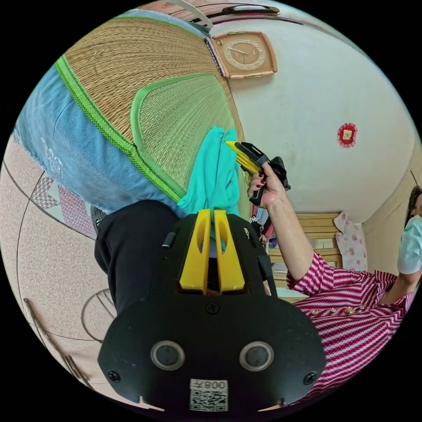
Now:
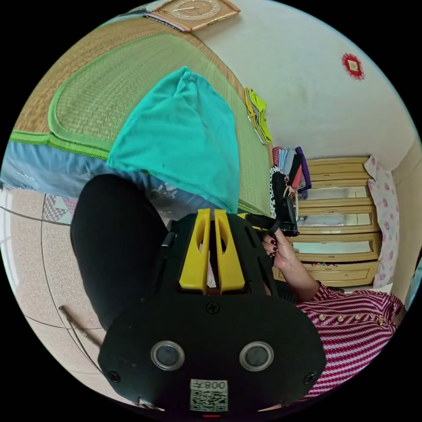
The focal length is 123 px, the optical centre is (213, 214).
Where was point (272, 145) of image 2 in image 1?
hidden
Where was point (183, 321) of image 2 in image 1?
on the gripper
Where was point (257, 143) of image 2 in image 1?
[245, 196]
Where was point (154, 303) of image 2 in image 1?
on the gripper
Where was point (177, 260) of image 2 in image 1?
on the gripper
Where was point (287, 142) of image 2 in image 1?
hidden
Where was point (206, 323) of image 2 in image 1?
on the gripper
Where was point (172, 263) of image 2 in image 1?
on the gripper
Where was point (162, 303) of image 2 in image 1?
on the gripper
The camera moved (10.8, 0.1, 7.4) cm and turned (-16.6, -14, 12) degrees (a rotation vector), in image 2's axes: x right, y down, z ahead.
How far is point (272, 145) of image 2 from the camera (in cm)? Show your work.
Same point in image 1: hidden, so can't triangulate
Depth by eye ≈ 120.7 cm
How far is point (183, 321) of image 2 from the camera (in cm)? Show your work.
Same point in image 1: it moves with the camera, so can't triangulate
Depth by eye ≈ 4.1 cm
